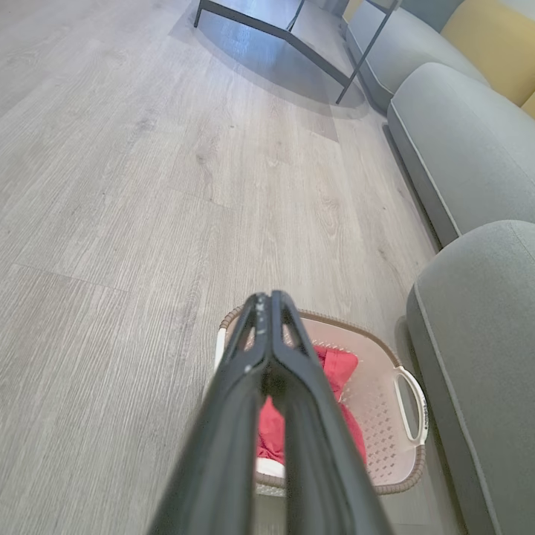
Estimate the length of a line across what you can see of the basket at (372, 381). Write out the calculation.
Actual size ≈ 22.9 cm
Edge pixels: (347, 323), (416, 482)
Size in the image = sqrt((416 - 347)^2 + (482 - 323)^2) = 173 px
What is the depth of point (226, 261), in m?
0.756
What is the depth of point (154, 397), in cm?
52.4
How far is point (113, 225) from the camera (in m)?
0.697
